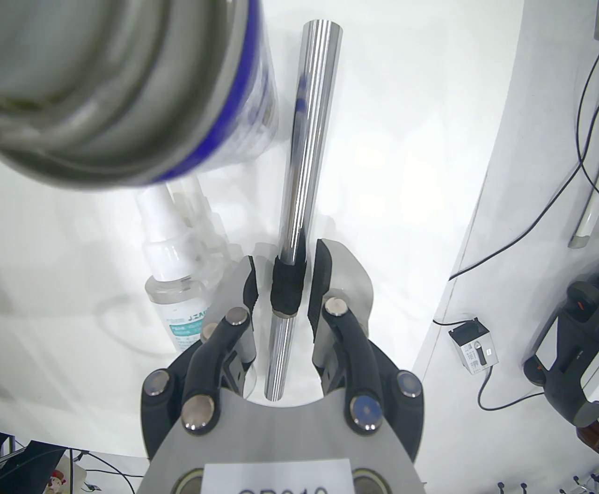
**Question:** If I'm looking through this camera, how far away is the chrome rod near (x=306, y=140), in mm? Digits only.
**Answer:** 99

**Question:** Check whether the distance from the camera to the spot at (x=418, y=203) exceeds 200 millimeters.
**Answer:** no

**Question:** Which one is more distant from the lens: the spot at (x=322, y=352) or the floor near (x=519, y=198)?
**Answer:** floor near (x=519, y=198)

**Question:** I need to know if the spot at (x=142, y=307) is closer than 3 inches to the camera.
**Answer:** no

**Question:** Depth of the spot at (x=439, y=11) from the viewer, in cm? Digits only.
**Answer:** 8.7

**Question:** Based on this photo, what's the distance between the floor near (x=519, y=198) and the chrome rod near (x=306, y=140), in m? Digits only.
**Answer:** 0.920

